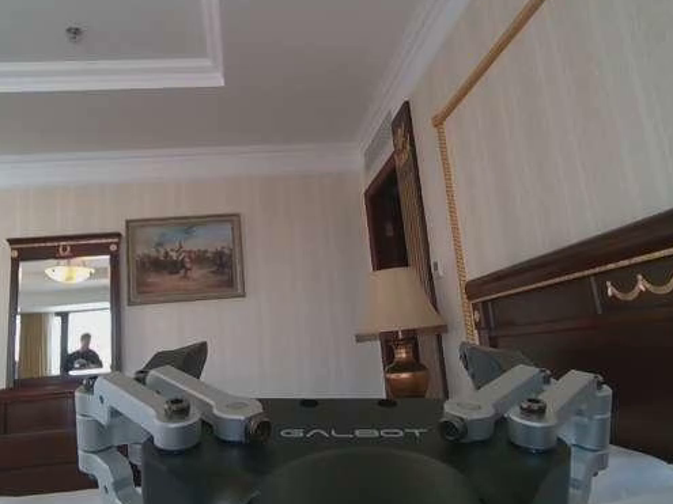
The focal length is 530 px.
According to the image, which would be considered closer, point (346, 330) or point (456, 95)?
point (456, 95)

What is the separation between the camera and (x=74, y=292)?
11.386 ft

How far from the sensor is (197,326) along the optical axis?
3607mm

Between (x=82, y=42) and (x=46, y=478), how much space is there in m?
2.335

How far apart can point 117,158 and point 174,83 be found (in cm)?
108.3

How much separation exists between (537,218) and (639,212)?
1.451 ft

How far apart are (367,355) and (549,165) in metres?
2.377

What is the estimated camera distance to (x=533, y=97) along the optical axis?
66.68 inches

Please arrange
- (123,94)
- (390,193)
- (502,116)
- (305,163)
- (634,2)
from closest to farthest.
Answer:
(634,2) < (502,116) < (123,94) < (390,193) < (305,163)

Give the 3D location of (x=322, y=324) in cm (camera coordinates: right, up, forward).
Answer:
(-9.9, -50.0, 375.1)

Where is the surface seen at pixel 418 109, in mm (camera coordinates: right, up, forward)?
(418, 739, 2743)

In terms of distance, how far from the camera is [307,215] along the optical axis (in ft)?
12.743

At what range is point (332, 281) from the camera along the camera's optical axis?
3819 millimetres

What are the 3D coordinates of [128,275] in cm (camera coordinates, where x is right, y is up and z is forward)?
(-142.4, -15.7, 358.1)

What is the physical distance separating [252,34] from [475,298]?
5.271 ft

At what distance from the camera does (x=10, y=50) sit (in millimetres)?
2579

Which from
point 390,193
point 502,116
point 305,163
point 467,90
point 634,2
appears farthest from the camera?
point 305,163

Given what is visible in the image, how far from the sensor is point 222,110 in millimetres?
3254

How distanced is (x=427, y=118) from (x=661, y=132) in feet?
4.880

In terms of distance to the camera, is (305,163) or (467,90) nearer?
(467,90)

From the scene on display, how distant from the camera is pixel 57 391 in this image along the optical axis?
9.713 ft

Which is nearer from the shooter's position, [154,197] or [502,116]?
[502,116]

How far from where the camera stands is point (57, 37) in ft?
8.254
